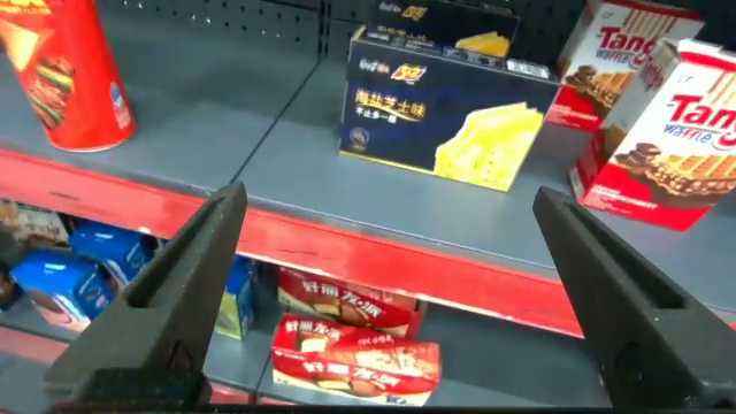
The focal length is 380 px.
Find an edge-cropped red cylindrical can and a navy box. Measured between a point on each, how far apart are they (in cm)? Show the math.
Edge-cropped red cylindrical can: pixel (52, 35), depth ≈ 24.7 cm
Navy box: pixel (445, 107), depth ≈ 29.7 cm
Difference in the image plane ≈ 27.3 cm
Depth difference = 29.7 - 24.7 = 5.0 cm
Distance = sqrt(difference in the image plane^2 + depth difference^2) = sqrt(27.3^2 + 5.0^2) = 27.8 cm
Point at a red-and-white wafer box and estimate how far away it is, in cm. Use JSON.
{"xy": [652, 174], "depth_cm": 30.5}
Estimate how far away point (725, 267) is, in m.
0.30
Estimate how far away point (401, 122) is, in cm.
31.3
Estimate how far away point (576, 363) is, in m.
0.63
